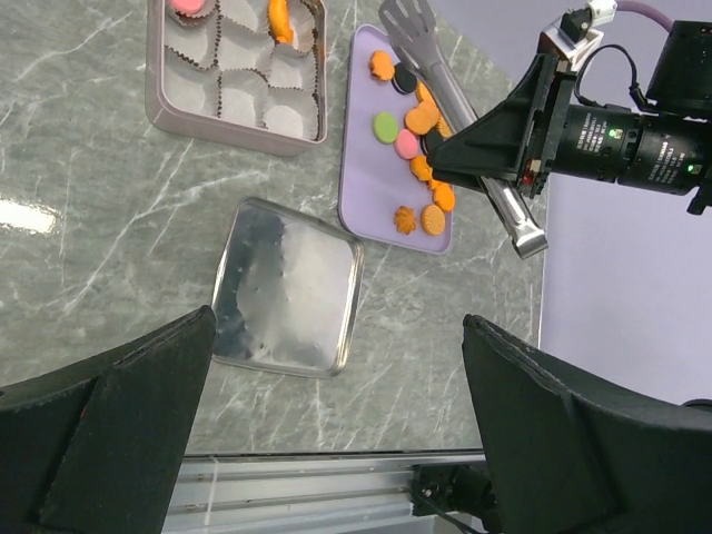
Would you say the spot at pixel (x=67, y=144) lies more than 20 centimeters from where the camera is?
Yes.
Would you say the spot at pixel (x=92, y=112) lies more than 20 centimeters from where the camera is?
Yes.
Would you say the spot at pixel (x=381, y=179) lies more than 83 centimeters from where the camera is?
No.
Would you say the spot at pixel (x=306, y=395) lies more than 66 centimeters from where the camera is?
No.
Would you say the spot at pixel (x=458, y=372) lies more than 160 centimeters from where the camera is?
No.
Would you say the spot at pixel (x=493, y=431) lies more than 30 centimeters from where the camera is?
No.
